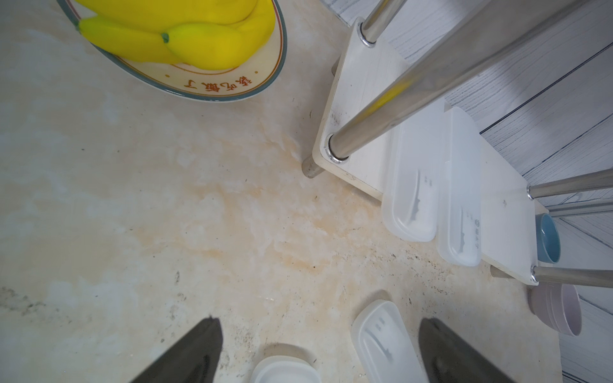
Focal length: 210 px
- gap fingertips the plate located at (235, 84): 23.3 centimetres
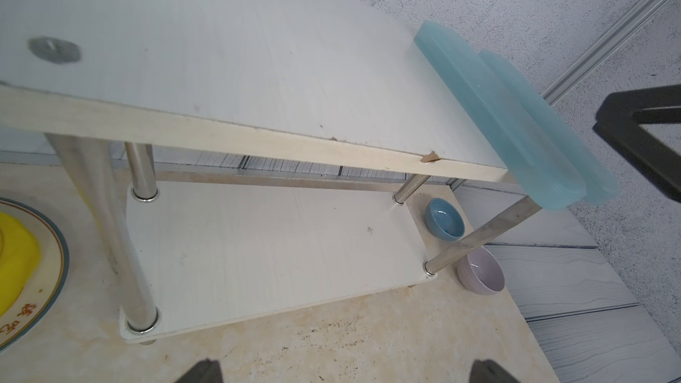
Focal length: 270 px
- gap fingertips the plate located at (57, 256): 40.1 centimetres
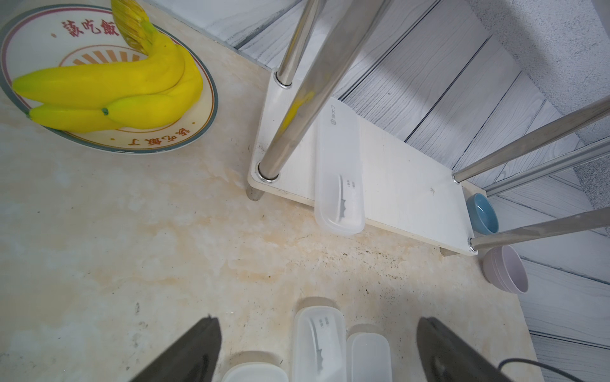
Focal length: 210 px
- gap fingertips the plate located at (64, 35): 39.8 centimetres
